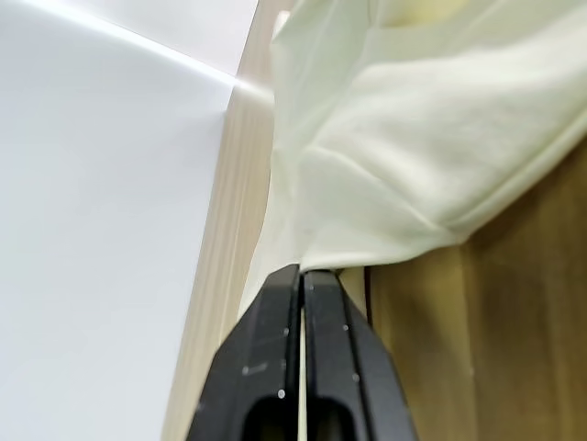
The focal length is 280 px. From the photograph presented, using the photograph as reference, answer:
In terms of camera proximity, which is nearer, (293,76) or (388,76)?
(388,76)

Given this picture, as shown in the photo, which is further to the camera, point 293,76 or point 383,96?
point 293,76

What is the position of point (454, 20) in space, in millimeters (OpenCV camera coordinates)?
(53, -73, 93)

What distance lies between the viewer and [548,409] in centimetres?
7.4

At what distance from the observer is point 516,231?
3.34 inches

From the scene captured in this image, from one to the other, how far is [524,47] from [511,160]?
33 mm

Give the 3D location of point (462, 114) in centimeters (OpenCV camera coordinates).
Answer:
(4.6, -3.4, 7.8)

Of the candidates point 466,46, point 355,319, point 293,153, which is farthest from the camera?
point 293,153

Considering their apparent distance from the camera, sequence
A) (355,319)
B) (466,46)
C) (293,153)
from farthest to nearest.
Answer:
(293,153)
(466,46)
(355,319)

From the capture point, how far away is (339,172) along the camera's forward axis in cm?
10.0

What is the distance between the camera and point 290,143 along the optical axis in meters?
0.165

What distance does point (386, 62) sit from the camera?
0.366 ft

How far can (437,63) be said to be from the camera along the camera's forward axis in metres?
0.092

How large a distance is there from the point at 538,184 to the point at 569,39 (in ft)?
0.120

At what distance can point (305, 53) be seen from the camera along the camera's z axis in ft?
0.546

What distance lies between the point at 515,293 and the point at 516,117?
5.1 cm

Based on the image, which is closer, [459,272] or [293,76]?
[459,272]

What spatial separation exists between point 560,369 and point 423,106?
84 mm

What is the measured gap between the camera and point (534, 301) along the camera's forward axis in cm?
8.1

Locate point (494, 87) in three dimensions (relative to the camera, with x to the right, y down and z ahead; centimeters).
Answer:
(5.3, -4.0, 7.5)

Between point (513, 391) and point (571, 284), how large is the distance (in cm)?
3.6

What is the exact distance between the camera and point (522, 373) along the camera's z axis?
81 mm
